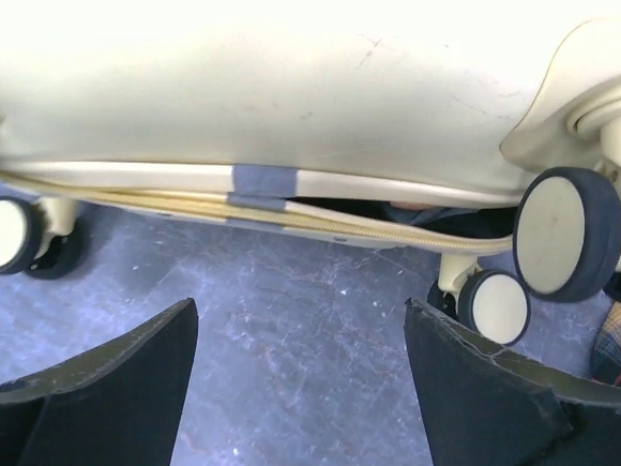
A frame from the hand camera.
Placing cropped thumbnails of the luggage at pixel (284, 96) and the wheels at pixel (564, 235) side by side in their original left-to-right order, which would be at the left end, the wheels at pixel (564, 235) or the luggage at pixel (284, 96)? the luggage
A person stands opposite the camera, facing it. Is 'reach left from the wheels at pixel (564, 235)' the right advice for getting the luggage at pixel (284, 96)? no
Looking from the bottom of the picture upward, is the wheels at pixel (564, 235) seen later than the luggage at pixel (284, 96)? no
